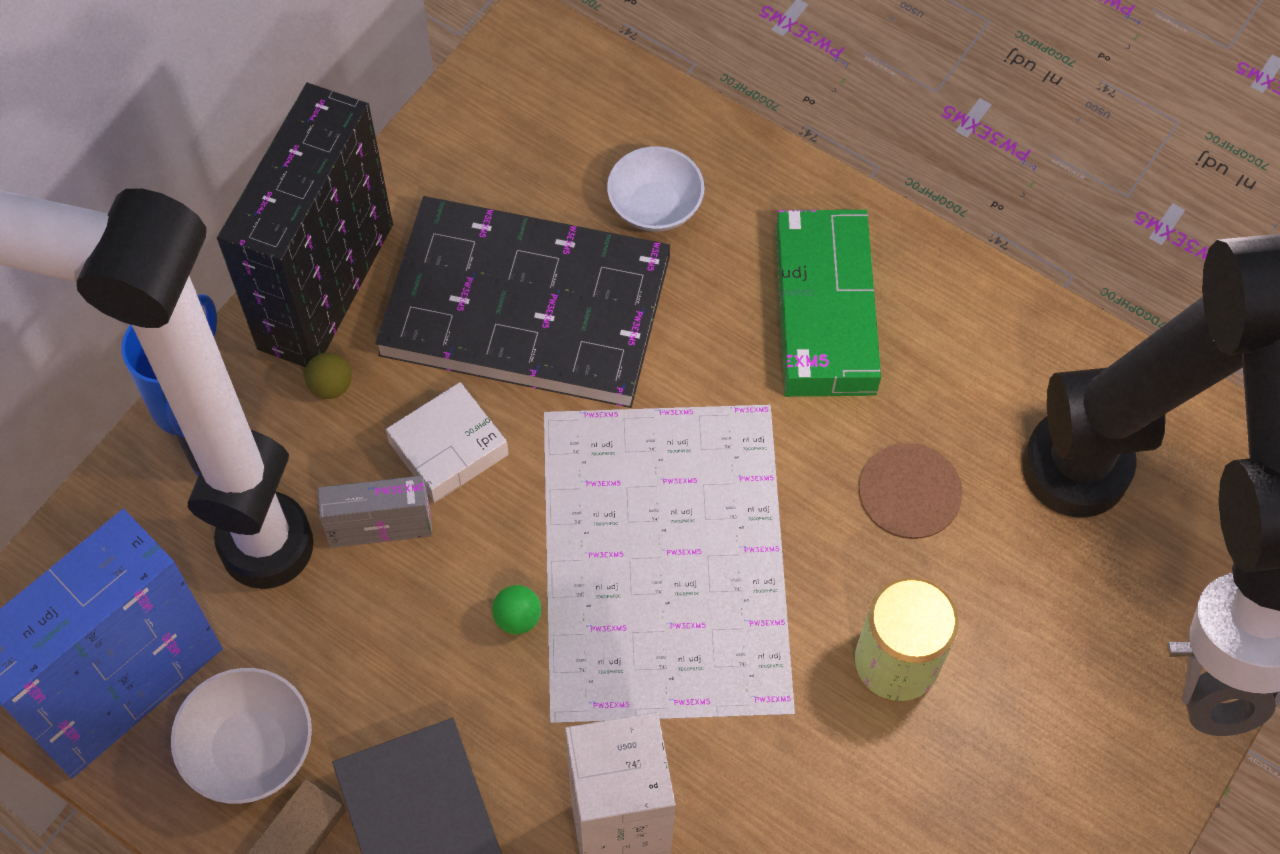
Query: Which is closest to the camera between the bowl near (241,735) and the box near (621,786)?
Result: The box, it seems.
Query: Which is closest to the camera between the spot at pixel (622,837) and the ball near (328,375)?
Result: The spot at pixel (622,837), it seems.
Query: Which is closest to the camera between the spot at pixel (648,501) and the spot at pixel (7,841)?
Result: The spot at pixel (648,501), it seems.
Query: How far back from the lens is the spot at pixel (1194,514)? A rough figure will do.
Result: About 1.7 m from the camera.
